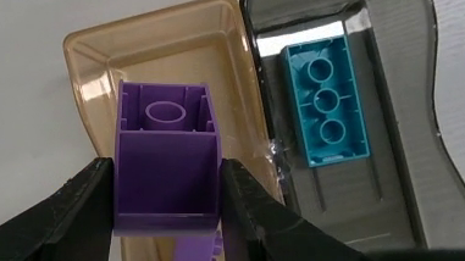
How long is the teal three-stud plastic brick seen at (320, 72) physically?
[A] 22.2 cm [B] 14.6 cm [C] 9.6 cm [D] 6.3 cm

D

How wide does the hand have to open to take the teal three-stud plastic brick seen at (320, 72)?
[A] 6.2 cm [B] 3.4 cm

B

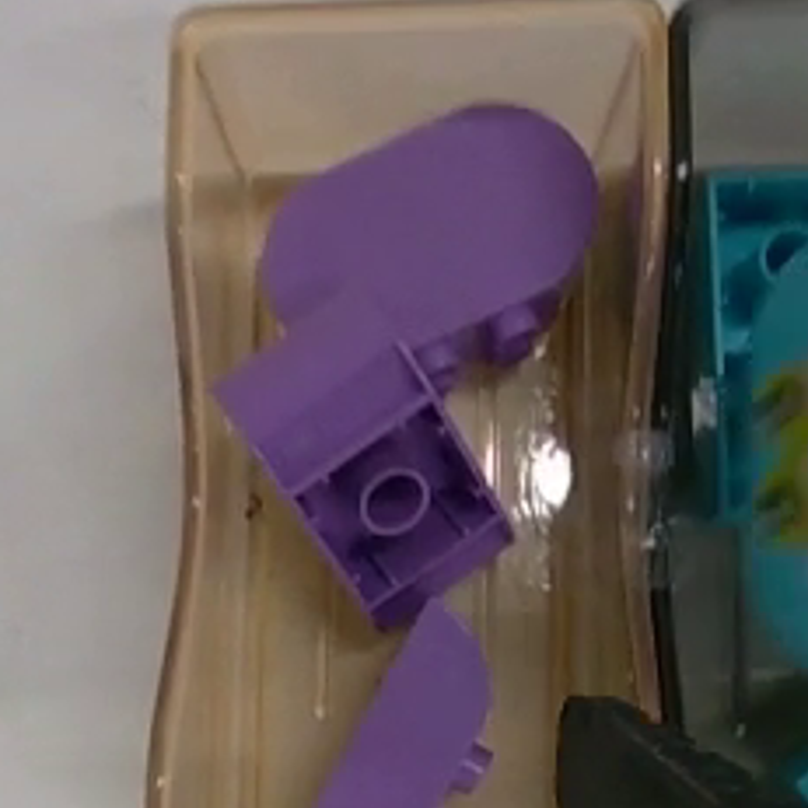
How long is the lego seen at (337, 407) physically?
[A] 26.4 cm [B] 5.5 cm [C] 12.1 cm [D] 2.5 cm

B

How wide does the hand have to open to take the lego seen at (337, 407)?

3.0 cm

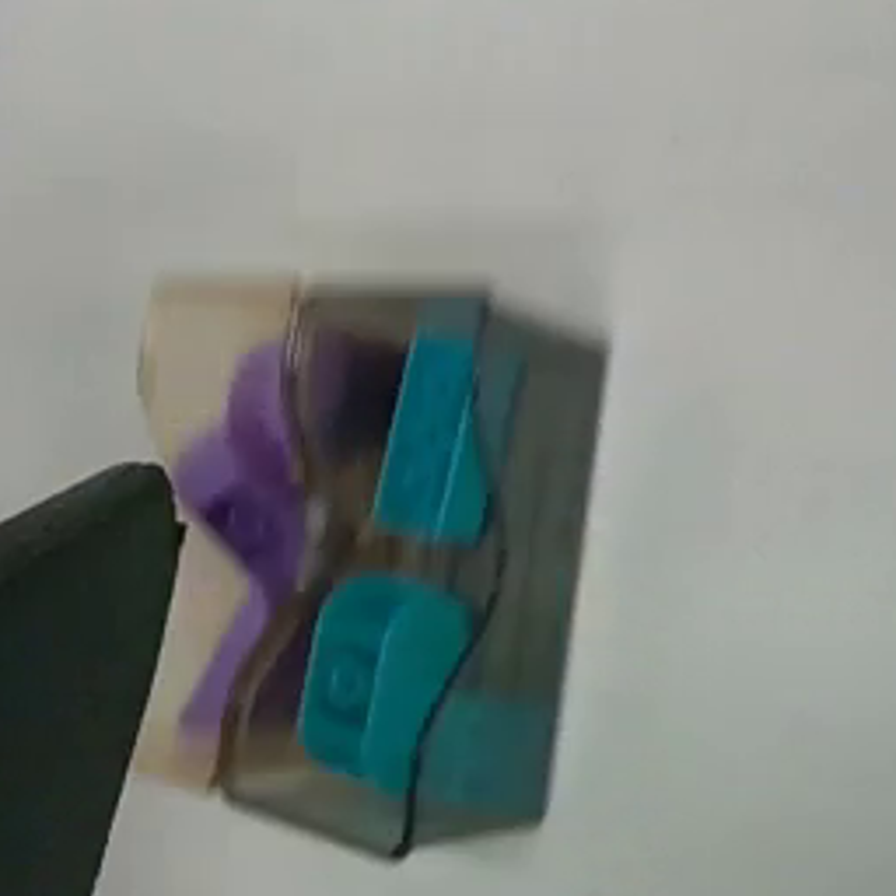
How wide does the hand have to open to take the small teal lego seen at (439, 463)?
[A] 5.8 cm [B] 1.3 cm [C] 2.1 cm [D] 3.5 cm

D

